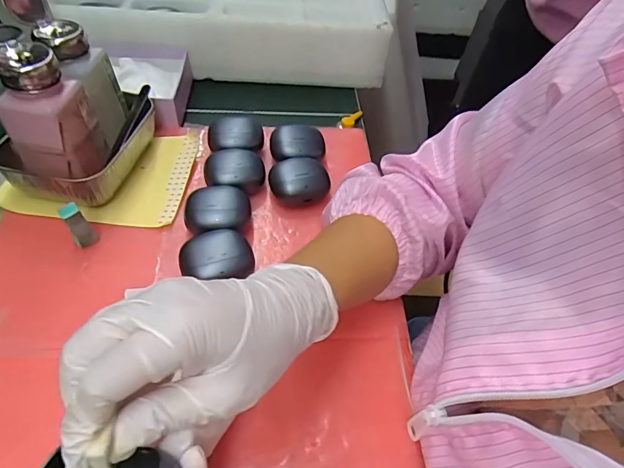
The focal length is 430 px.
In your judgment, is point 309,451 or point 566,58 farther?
point 309,451

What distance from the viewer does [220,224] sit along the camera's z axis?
14.40 inches

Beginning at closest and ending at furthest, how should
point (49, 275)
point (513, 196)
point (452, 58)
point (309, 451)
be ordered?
point (513, 196), point (309, 451), point (49, 275), point (452, 58)

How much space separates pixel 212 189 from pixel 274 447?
218mm

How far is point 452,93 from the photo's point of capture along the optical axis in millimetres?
1510

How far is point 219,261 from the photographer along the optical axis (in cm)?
33.5

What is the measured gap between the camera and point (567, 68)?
0.745 ft

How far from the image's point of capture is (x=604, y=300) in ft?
0.665

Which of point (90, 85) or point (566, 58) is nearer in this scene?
point (566, 58)

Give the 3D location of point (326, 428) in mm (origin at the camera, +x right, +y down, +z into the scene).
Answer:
(10, 130, 290)

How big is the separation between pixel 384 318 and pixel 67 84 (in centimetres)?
31.2

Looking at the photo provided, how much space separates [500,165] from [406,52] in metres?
1.166

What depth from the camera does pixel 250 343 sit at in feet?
0.665

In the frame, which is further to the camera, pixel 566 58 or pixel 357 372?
pixel 357 372

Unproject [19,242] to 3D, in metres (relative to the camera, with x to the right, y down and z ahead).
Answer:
(-0.251, 0.007, 0.372)

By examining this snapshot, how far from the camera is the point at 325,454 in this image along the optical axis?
280 millimetres

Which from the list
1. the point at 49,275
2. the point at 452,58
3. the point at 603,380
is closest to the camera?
the point at 603,380

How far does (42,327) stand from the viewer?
0.323 meters

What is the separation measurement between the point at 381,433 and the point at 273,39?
0.443 m

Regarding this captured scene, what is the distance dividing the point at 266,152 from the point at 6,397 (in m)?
0.305

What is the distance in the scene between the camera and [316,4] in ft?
1.824

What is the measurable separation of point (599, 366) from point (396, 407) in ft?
0.492

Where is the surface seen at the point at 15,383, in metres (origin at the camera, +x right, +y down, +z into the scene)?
(-0.200, 0.101, 0.294)
